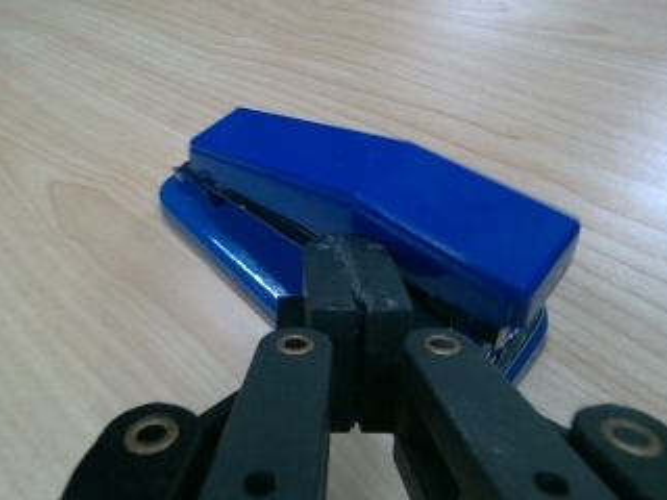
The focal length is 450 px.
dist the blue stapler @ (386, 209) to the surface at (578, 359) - 8cm
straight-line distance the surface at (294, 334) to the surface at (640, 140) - 17cm
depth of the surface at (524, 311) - 8cm
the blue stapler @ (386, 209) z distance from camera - 10cm
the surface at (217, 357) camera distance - 14cm
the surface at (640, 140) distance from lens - 18cm
